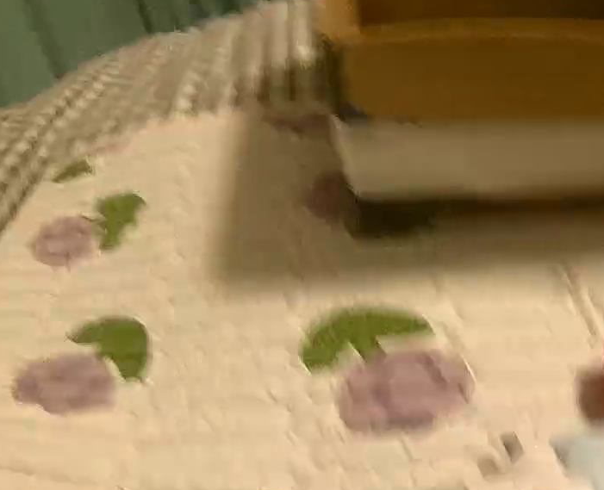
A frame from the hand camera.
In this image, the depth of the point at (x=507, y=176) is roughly twenty-two centimetres.
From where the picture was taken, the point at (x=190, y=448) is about eighteen centimetres away.
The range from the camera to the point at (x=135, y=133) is thirty-four centimetres.
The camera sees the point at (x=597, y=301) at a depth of twenty centimetres.
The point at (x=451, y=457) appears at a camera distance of sixteen centimetres.
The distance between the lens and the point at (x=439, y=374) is nineteen centimetres.
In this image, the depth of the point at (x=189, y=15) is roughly two hundred seven centimetres.
